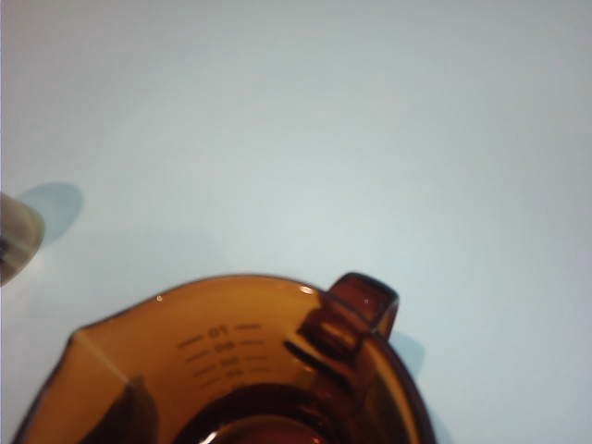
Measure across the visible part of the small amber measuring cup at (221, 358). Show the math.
Actual span: about 5.9 cm
Edges: (60, 358), (400, 358)
Span in the image = 400 - 60 = 340 px
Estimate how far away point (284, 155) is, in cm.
19.5
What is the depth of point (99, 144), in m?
0.225
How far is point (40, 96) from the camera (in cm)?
27.1
